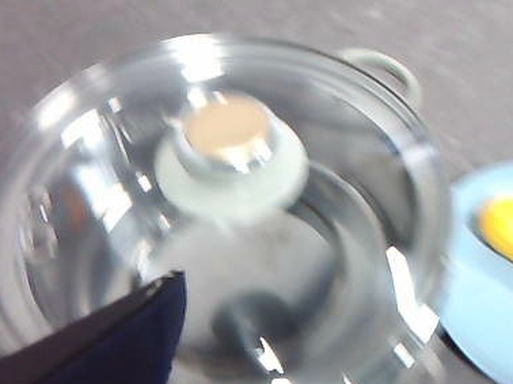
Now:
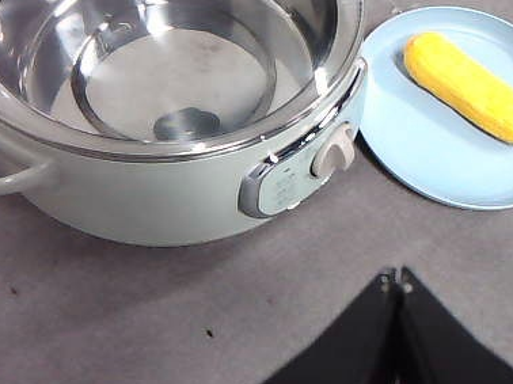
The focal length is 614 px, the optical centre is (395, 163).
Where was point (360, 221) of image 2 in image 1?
out of view
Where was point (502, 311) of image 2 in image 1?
out of view
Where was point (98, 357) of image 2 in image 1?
out of view
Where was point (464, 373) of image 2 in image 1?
on the gripper
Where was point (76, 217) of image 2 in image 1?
out of view
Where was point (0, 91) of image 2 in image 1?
hidden
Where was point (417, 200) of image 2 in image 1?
out of view
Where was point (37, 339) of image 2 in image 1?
out of view
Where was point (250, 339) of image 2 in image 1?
out of view
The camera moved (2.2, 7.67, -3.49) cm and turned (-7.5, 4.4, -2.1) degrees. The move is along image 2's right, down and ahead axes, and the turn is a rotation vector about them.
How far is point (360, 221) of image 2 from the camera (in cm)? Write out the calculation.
Match in image 1: out of view, so can't triangulate
Depth ≈ 46.2 cm
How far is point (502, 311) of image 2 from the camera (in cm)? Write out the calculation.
Match in image 1: out of view, so can't triangulate
Depth ≈ 45.3 cm
